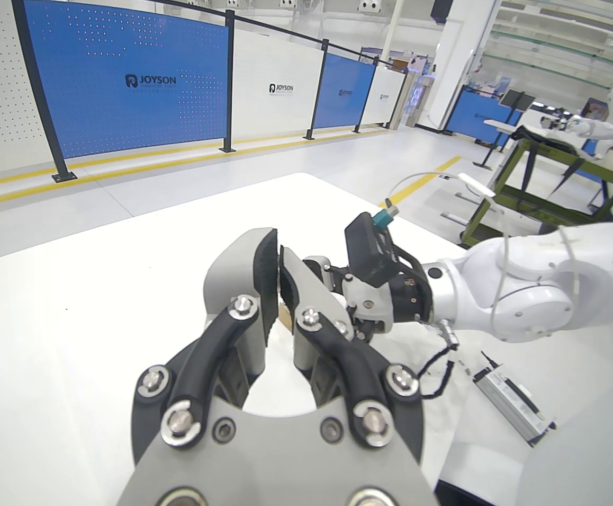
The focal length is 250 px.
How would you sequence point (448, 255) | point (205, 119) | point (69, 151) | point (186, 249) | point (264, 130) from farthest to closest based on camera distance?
point (264, 130), point (205, 119), point (69, 151), point (448, 255), point (186, 249)

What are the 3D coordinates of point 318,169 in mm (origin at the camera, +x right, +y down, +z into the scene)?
(128, -863, 2644)

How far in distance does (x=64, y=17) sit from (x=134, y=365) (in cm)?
213.5

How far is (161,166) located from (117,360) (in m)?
2.11

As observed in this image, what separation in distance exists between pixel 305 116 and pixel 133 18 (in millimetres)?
2210

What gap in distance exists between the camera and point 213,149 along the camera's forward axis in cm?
246.4

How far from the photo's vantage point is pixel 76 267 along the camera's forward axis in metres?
0.34

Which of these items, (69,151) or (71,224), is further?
(69,151)

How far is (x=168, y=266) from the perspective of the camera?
388mm

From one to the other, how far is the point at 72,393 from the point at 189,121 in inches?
96.77

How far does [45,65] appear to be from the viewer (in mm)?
1236

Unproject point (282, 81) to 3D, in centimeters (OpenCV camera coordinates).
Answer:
(-26.4, -190.6, 275.6)

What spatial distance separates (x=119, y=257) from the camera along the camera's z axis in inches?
14.94

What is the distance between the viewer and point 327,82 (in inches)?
131.65

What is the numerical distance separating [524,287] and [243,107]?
2.88 meters

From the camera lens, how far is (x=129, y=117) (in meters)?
1.75

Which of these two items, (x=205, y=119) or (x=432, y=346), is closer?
(x=432, y=346)

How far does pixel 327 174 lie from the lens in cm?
260.2

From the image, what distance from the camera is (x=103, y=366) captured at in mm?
252

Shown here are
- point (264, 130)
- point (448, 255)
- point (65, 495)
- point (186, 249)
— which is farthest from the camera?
point (264, 130)

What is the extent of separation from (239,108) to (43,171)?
5.713 feet

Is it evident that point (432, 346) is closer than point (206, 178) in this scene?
Yes

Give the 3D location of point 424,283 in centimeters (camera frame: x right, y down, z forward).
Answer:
(11.9, 3.1, 26.3)
